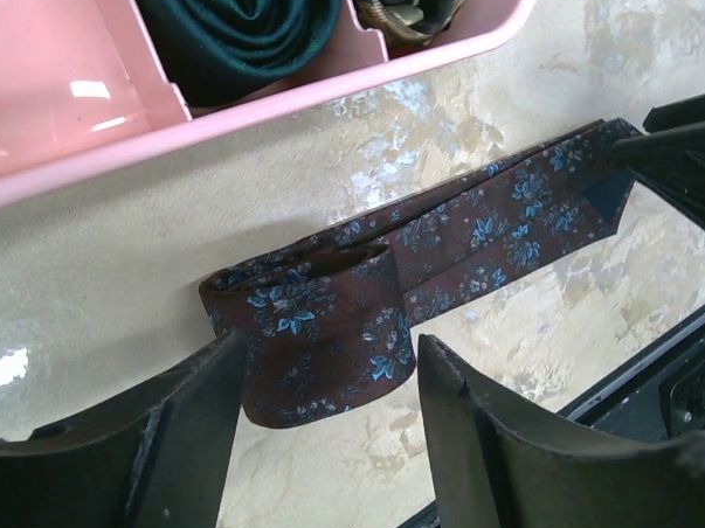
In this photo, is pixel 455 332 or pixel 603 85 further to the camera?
pixel 603 85

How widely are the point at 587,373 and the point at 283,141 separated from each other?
0.28m

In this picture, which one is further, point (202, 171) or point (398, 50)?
point (202, 171)

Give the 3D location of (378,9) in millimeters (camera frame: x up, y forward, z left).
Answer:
(78, 139, -8)

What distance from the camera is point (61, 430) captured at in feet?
0.23

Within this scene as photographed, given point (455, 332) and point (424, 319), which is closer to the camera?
point (424, 319)

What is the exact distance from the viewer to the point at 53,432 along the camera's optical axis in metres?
0.07

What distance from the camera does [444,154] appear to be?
0.800 ft

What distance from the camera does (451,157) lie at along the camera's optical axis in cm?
24.6

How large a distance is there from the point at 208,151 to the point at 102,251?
5.7cm

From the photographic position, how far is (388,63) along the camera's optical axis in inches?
4.99

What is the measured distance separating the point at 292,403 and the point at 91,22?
0.15m

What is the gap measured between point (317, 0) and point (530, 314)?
0.24m

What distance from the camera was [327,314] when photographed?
163 millimetres

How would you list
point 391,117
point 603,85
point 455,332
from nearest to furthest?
1. point 391,117
2. point 455,332
3. point 603,85

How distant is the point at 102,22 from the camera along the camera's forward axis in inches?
6.35

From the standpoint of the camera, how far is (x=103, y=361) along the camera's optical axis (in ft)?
0.60

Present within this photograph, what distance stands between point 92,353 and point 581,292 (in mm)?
300

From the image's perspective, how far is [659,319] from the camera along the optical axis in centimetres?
37.7

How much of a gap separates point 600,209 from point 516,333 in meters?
0.10

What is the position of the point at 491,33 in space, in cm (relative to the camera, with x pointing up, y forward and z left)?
(7.2, 14.1, -4.3)

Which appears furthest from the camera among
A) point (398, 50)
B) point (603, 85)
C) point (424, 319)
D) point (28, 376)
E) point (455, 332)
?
point (603, 85)

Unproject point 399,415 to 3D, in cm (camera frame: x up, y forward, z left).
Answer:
(-8.7, 26.0, -2.7)
